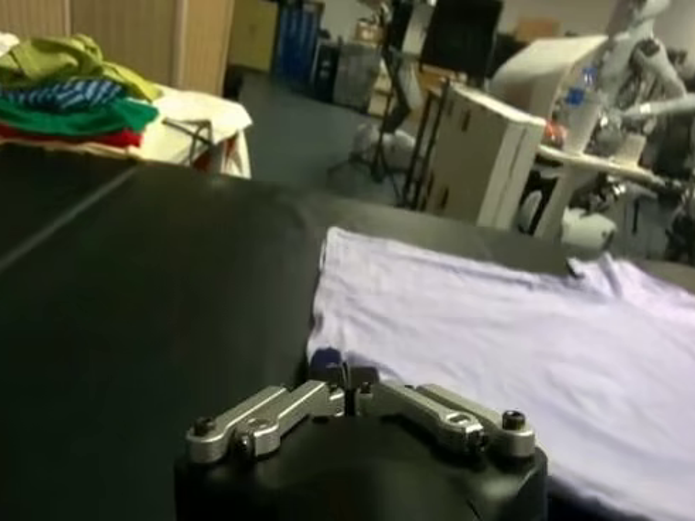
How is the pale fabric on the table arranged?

Spread out mostly flat

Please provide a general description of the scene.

A robotic gripper is positioned over a dark table, at the edge of a pale lavender piece of fabric. A pile of colourful cloth rests at the upper left. The background shows a cluttered indoor workspace with a chair, boxes and assorted equipment.

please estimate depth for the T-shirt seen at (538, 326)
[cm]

50.1

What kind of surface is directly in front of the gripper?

It is a dark, nearly black tabletop.

